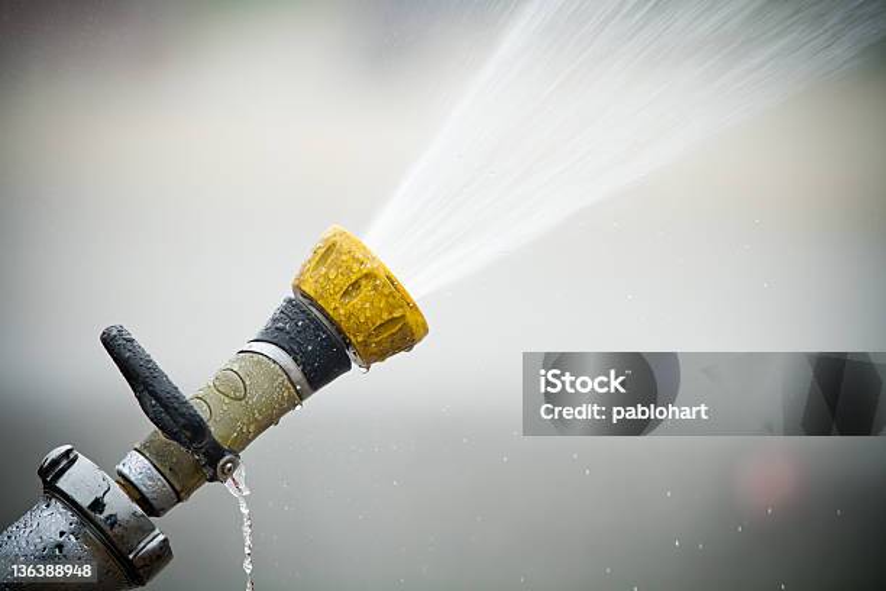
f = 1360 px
[INFO] length (the yellow nozzle tip at 361,297): 82 mm
[INFO] the fire hose nozzle at 265,368 vs the silver metal ring at 283,365 bigger: The fire hose nozzle
[INFO] the silver metal ring at 283,365 distance from lens: 813 mm
[INFO] the fire hose nozzle at 265,368 distance from viewpoint: 810 mm
[INFO] longest extent of the black rubber handle at 164,400: 104 mm
[INFO] the black rubber handle at 164,400 - width: 22 mm
